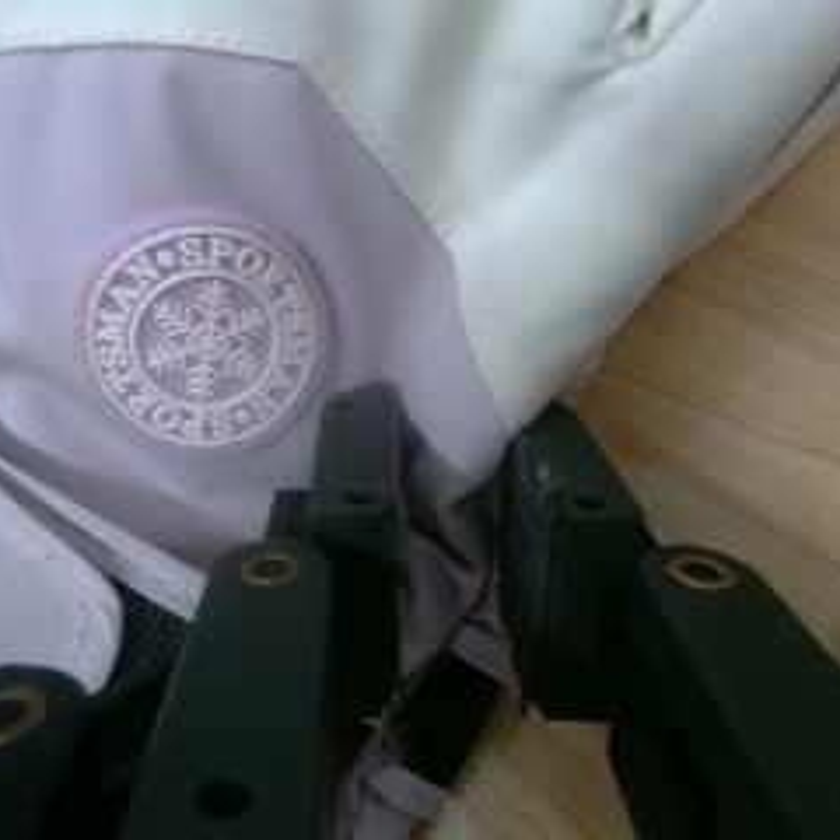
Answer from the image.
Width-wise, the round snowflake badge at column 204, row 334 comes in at 0.027m.
